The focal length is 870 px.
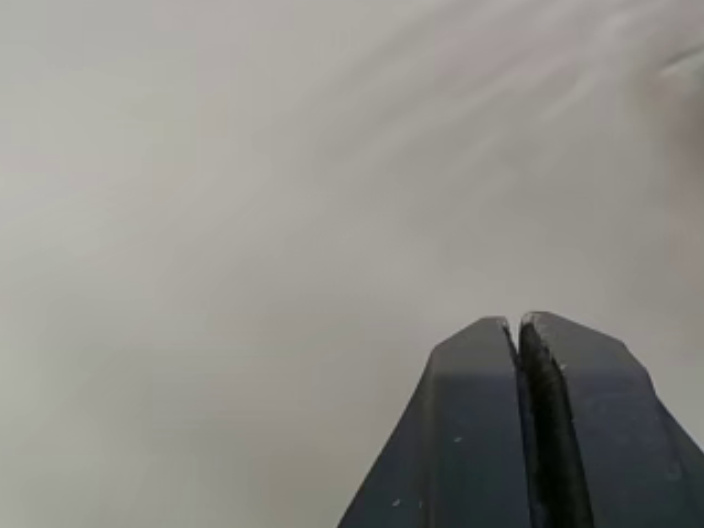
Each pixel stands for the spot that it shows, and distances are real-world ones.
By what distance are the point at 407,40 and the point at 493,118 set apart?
0.040 metres

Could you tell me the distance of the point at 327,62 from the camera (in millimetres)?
266

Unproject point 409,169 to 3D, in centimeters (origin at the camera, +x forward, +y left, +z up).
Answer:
(24.4, -1.6, 2.6)

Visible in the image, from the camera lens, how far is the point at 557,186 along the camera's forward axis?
0.814 feet

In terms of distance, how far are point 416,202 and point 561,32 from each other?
97mm

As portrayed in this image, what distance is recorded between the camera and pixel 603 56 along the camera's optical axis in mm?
284

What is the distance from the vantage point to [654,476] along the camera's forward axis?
64 millimetres

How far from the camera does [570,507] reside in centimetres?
6.3

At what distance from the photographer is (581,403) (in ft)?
0.229

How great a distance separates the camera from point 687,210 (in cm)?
24.8

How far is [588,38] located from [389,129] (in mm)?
86

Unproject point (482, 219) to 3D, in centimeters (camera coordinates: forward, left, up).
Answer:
(23.6, -3.6, 1.2)

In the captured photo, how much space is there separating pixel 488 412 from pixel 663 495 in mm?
15

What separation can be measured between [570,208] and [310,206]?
7.4 cm

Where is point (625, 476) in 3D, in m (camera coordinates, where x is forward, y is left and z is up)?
(0.063, -0.021, -0.016)

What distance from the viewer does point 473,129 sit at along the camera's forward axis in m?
0.258

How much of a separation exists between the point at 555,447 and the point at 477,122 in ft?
0.660

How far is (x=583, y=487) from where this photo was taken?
2.46 inches
